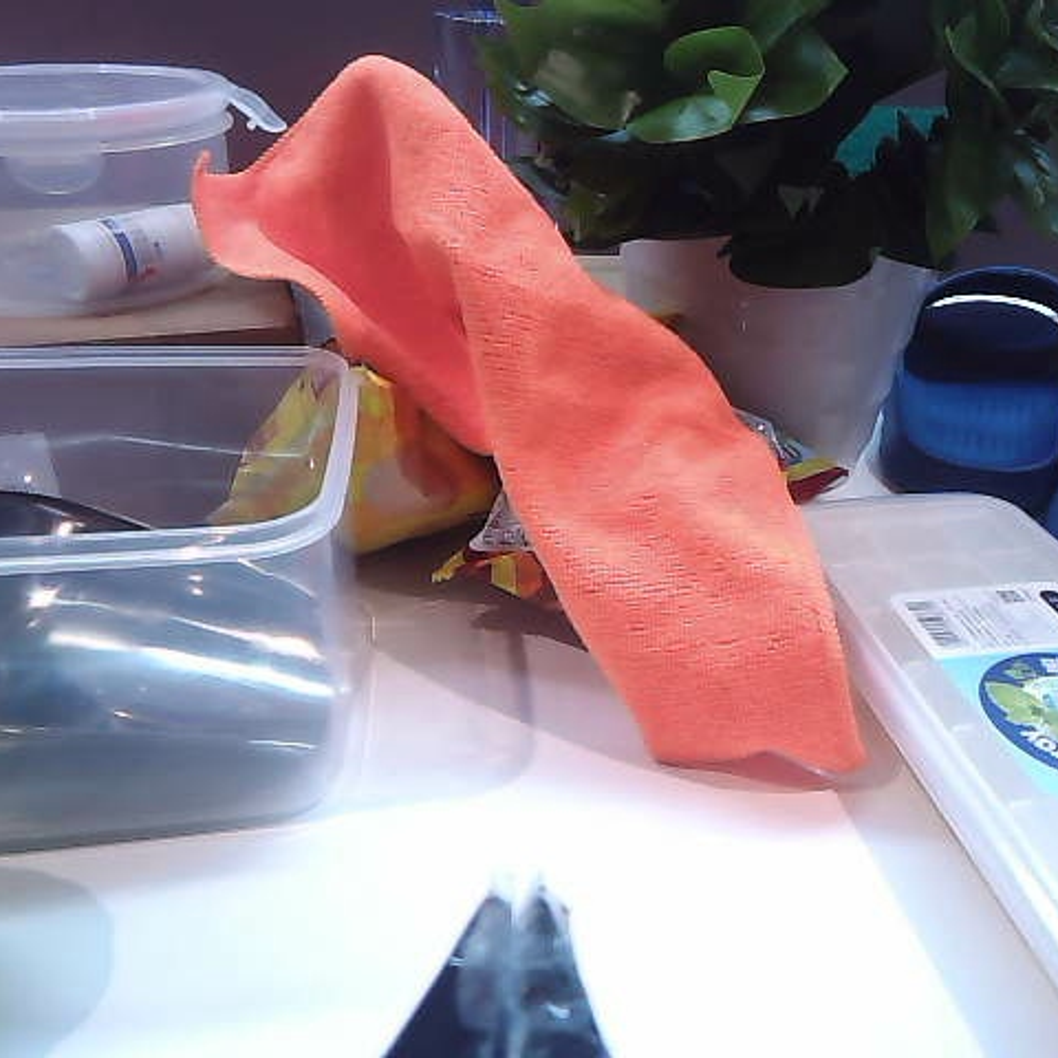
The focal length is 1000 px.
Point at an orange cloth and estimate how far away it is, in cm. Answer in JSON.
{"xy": [591, 441], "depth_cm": 33.5}
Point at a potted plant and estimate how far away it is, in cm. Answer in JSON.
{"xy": [812, 133], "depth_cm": 35.0}
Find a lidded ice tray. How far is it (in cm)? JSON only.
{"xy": [1054, 752], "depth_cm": 29.4}
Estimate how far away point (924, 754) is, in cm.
29.5
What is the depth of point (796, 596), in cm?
30.8
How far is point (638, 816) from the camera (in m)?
0.31
